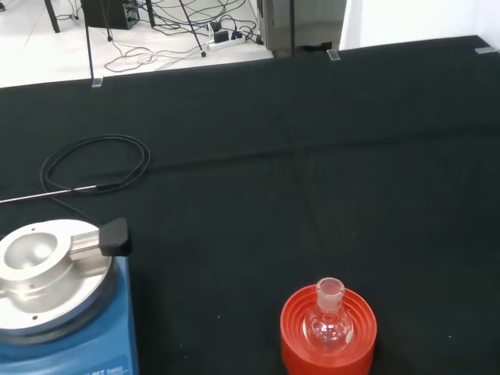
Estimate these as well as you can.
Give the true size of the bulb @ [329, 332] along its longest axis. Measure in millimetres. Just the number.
71
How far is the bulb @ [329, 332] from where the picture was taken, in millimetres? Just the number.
460
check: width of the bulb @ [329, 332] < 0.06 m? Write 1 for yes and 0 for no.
1
